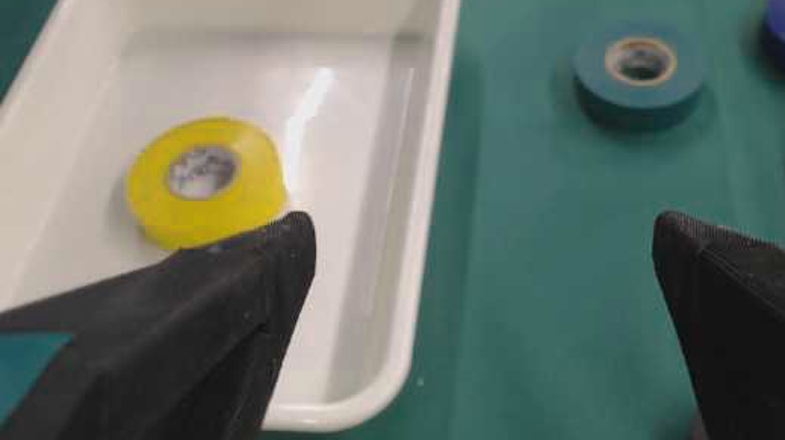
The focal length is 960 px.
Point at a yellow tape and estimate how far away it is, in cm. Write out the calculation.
Pixel: (206, 182)
Edge pixels: (131, 205), (277, 156)
Apparent size = √((277 − 131)² + (205 − 156)²) = 154 px
Actual size ≈ 7.5 cm
Depth = focal length × actual size ÷ apparent size = 960 × 7.5 ÷ 154 = 46.8 cm
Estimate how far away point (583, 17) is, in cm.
57.9
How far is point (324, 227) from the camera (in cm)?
48.5
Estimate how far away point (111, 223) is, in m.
0.491
